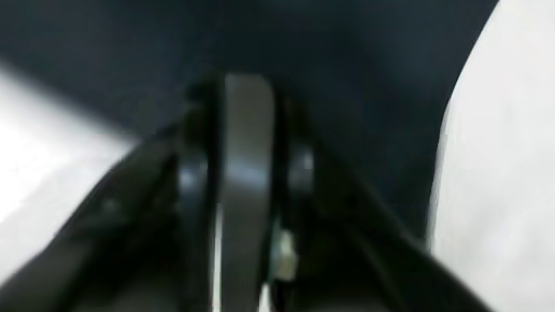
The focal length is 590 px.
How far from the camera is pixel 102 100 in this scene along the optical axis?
0.203 meters

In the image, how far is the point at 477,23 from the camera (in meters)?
0.327

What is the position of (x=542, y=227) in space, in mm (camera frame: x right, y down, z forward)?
(134, 36, 308)

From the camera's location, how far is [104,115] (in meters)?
0.202

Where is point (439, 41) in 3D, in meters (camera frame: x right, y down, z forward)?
(0.082, -0.059, 0.306)

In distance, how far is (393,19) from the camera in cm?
29.0

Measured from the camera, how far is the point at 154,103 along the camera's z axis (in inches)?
8.41

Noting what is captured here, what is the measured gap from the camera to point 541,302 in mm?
292

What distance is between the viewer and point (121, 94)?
207 millimetres

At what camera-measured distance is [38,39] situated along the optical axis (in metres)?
0.194

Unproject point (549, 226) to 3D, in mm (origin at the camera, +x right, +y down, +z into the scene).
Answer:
(139, 36, 311)

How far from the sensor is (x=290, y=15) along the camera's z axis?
250 millimetres
